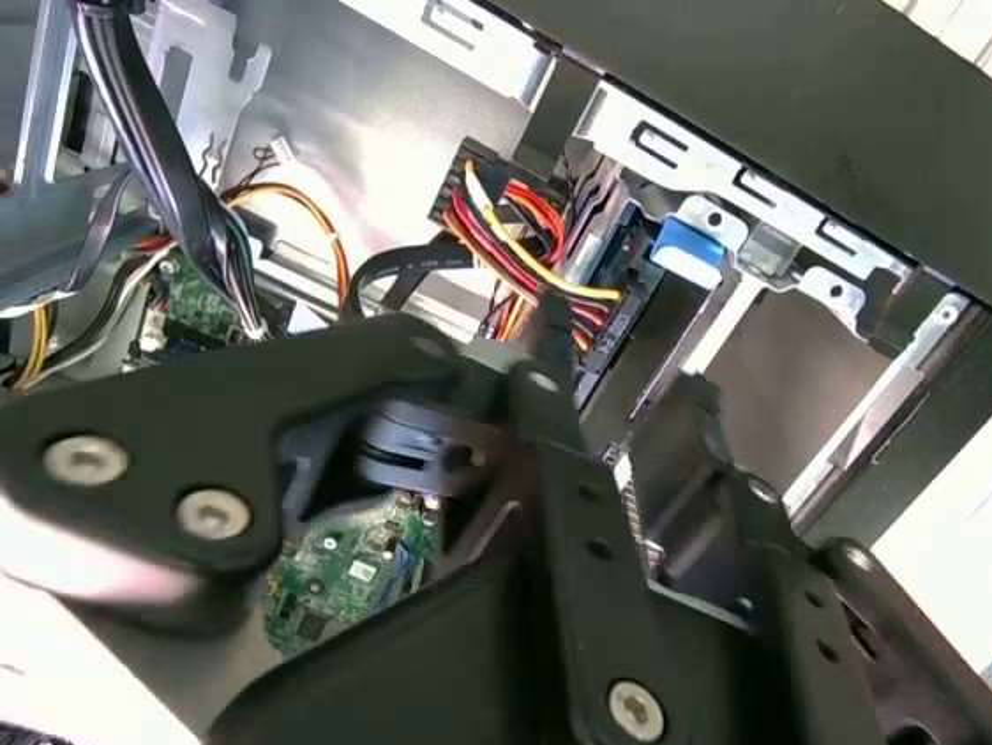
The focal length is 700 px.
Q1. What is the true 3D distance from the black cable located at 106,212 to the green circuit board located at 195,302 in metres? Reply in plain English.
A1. Measured point to point, the black cable located at 106,212 and the green circuit board located at 195,302 are 0.095 m apart.

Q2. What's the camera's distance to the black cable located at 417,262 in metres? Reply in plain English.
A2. The distance from the camera to the black cable located at 417,262 is 0.198 m.

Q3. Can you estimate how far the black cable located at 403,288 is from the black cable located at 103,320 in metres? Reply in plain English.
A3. A straight line from the black cable located at 103,320 to the black cable located at 403,288 would be 0.159 m long.

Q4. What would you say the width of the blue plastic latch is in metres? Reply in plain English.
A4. The width of the blue plastic latch is 0.017 m.

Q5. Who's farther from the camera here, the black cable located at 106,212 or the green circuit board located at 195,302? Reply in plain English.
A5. Comparing the black cable located at 106,212 with the green circuit board located at 195,302, the object at greater depth is the green circuit board.

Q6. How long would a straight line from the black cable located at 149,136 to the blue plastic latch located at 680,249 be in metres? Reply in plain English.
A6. The Euclidean distance from the black cable located at 149,136 to the blue plastic latch located at 680,249 measures 0.141 m.

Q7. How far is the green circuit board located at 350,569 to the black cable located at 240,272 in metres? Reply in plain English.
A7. The actual distance between the green circuit board located at 350,569 and the black cable located at 240,272 is close to 0.201 m.

